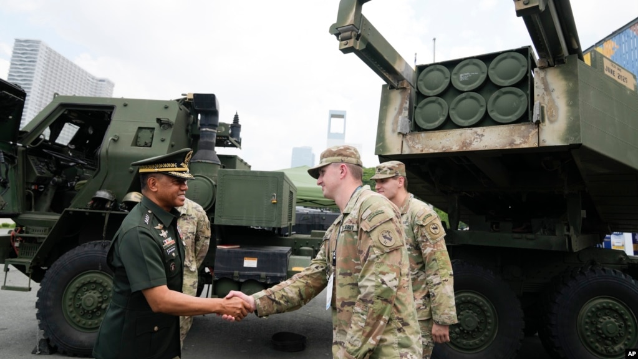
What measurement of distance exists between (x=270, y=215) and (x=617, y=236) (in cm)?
1034

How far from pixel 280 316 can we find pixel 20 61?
36.3 m

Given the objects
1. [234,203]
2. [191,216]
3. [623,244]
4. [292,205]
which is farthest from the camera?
[623,244]

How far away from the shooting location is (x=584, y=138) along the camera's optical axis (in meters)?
3.31

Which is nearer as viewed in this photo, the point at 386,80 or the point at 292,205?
the point at 386,80

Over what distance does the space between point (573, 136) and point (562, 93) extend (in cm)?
39

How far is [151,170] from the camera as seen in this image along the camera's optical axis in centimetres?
206

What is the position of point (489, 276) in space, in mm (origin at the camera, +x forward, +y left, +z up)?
(4102, -1694, -964)

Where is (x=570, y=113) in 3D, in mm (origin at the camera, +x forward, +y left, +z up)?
(3365, -2044, 533)

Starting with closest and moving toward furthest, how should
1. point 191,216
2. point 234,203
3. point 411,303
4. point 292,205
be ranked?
point 411,303 < point 191,216 < point 234,203 < point 292,205

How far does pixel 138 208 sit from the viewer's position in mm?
2016

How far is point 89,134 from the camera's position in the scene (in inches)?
227

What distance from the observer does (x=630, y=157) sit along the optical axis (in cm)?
371

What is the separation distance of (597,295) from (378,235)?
11.4ft

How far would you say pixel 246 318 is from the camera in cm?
618

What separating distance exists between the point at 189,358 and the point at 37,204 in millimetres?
2752

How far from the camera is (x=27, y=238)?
477 cm

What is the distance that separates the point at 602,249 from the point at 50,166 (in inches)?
264

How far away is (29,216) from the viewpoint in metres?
4.83

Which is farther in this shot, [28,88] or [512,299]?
[28,88]

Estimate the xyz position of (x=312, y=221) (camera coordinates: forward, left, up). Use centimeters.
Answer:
(777, 13, -80)

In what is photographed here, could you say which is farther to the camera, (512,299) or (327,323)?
(327,323)

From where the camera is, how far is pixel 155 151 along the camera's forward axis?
16.4 ft
